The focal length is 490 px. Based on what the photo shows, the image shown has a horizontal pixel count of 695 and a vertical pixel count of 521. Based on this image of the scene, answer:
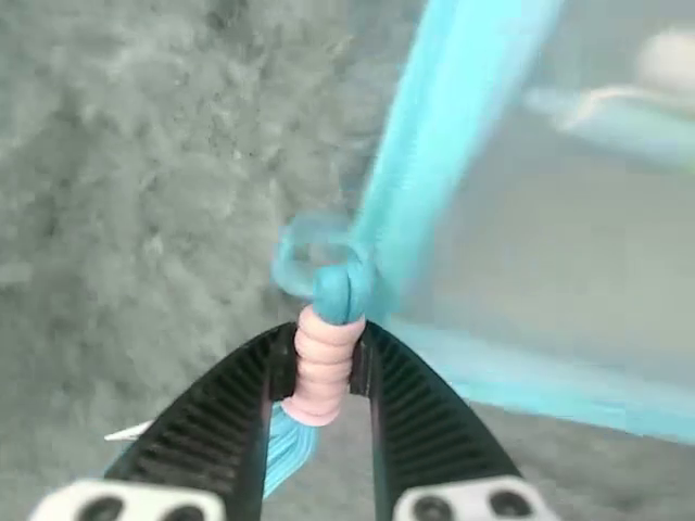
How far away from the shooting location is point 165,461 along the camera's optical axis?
8.2 cm

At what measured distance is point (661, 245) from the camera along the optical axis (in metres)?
0.138

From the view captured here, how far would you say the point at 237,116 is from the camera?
4.75 inches

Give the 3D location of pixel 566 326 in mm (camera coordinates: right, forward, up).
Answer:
(64, 152, -20)

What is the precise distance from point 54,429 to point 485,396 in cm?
15.4

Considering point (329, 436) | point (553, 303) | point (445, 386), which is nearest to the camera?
point (445, 386)

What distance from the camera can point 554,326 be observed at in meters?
0.152

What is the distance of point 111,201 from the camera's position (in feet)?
0.433

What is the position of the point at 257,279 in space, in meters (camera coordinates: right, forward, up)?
(-0.030, 0.144, -0.005)

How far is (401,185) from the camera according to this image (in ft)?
0.425

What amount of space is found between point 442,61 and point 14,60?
10.0 centimetres

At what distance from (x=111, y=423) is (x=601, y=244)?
0.172 m

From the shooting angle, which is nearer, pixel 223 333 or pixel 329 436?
pixel 223 333

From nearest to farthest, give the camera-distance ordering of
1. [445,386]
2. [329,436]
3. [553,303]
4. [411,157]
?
[445,386], [411,157], [553,303], [329,436]

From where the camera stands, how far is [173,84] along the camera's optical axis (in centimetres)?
11.7

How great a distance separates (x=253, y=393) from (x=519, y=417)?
0.354 feet

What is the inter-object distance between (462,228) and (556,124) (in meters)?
0.035

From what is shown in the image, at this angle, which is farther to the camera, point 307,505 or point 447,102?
point 307,505

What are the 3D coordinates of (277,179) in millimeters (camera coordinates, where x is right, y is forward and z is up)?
(-21, 129, 21)

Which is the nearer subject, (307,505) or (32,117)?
(32,117)

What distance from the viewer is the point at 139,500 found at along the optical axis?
0.235 feet

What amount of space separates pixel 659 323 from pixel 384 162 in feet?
0.329

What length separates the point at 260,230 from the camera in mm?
137
